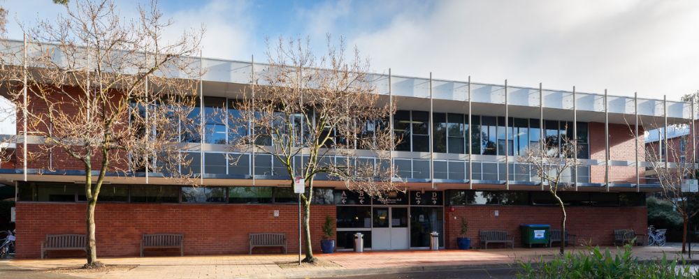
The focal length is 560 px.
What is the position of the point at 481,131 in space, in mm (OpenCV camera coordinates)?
(5659, -345, 23891)

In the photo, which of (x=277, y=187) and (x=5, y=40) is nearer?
(x=5, y=40)

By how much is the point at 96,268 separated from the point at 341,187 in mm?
9621

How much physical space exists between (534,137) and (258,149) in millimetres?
12901

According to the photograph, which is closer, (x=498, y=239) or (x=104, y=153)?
(x=104, y=153)

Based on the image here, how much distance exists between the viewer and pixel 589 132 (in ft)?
84.0

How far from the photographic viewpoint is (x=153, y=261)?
17.0 metres

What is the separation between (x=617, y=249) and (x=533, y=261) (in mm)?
12122

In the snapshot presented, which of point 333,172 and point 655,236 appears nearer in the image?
point 333,172

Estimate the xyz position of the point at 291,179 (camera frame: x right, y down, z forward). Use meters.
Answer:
(-1.71, 1.19, 16.48)

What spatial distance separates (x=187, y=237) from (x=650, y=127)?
21.4m

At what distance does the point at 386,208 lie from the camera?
74.3 feet

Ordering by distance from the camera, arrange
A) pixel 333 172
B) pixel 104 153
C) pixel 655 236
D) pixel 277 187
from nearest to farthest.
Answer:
pixel 104 153 < pixel 333 172 < pixel 277 187 < pixel 655 236

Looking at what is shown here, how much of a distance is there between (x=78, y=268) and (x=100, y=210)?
4.51 meters

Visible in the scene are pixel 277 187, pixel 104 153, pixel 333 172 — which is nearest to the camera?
pixel 104 153

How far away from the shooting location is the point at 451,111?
2345 cm

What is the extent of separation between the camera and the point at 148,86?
60.0ft

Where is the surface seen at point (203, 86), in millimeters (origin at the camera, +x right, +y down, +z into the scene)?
(-4981, -1819, 18922)

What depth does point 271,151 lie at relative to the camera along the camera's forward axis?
19.8 metres

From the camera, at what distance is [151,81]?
16.5 metres

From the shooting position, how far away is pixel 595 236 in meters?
25.1

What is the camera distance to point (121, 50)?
49.7 feet

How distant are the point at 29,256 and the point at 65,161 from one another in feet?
10.6
